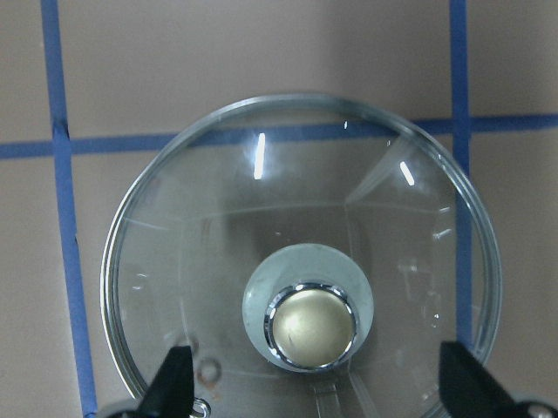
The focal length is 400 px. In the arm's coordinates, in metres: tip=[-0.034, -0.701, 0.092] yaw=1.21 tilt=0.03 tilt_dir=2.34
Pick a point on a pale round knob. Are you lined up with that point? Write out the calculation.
Pale round knob: pixel (312, 326)
Going straight down, the gripper lands at: (307, 331)
Offset right in the image: about 0.002 m
Offset up in the image: about 0.002 m
Image right, in the arm's axes = (cos(yaw), sin(yaw)) = (cos(1.21), sin(1.21)) = (0.353, 0.936)
Image up, in the arm's axes = (-sin(yaw), cos(yaw)) = (-0.936, 0.353)
Move = offset right * image right + offset up * image up = 0.002 * (0.353, 0.936) + 0.002 * (-0.936, 0.353) = (-0.001, 0.003) m
Target = tip + move = (-0.034, -0.701) + (-0.001, 0.003) = (-0.035, -0.698) m
Distance to move = sqrt((-0.001)^2 + 0.003^2) = 0.003 m
Lined up (within 0.02 m)? 0.003 < 0.02, so yes
